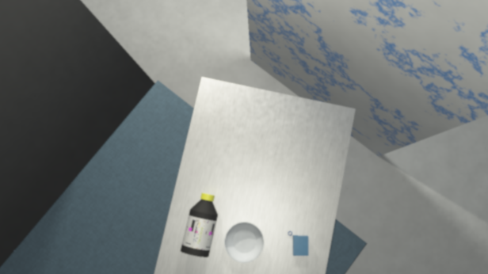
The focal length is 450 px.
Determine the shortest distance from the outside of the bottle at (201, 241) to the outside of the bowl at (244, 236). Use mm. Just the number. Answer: 25
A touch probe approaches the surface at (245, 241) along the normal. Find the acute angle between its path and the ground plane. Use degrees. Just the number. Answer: 90
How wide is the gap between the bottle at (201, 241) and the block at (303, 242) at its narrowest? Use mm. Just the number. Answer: 171
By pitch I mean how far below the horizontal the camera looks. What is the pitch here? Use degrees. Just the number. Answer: 82
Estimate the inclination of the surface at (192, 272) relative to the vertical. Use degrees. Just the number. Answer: 90
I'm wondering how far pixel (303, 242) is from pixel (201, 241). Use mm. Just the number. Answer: 220
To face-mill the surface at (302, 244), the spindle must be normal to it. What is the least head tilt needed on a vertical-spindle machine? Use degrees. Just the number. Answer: 0
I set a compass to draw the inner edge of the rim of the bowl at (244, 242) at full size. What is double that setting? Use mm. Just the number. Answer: 84
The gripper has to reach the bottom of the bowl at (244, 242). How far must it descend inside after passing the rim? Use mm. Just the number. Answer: 20
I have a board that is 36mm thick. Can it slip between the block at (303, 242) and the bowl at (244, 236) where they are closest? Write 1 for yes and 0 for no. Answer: 1
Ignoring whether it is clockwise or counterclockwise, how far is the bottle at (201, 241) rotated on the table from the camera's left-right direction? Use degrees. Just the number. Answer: 78
